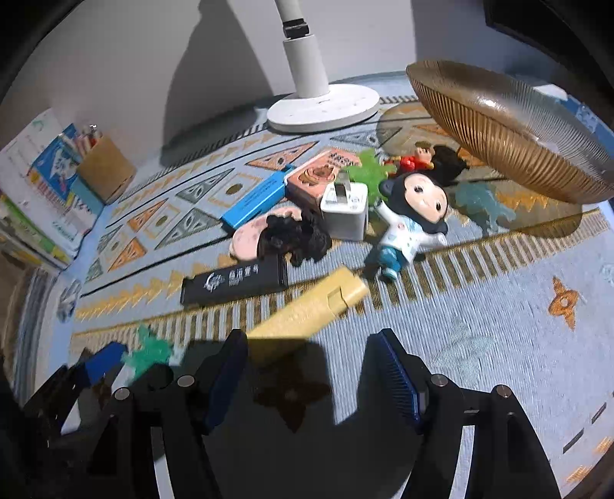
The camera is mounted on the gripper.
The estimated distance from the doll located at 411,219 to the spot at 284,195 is 10.9 cm.
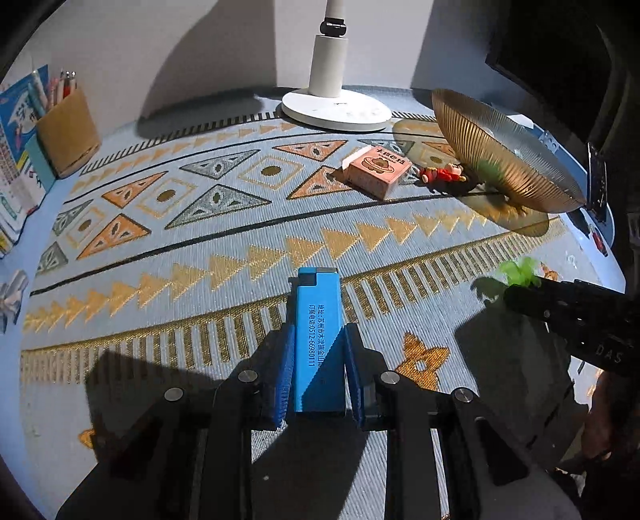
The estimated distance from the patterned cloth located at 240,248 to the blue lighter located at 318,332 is 7.9 cm.
